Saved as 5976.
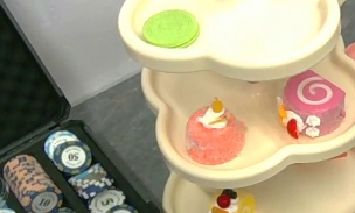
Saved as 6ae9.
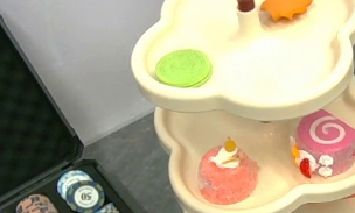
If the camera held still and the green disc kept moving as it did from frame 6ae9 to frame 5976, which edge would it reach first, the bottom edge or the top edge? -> the top edge
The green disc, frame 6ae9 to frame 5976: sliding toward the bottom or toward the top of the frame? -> toward the top
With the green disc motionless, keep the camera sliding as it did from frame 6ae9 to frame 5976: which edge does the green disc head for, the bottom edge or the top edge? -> the top edge
